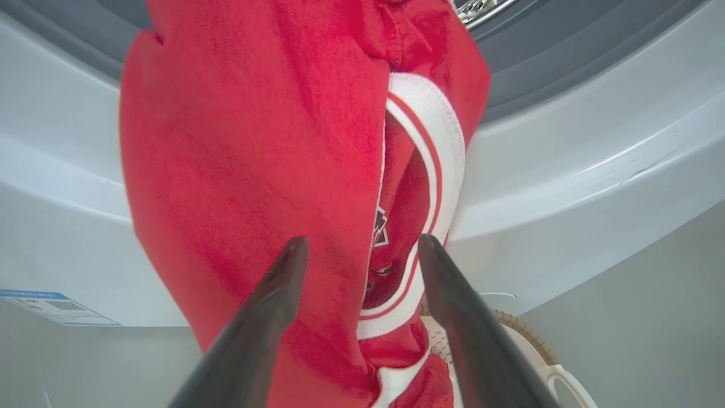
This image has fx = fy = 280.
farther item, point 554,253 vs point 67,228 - Point 554,253.
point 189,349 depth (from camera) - 34.3 cm.
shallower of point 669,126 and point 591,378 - Point 669,126.
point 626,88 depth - 12.8 cm.
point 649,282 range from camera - 53.8 cm.
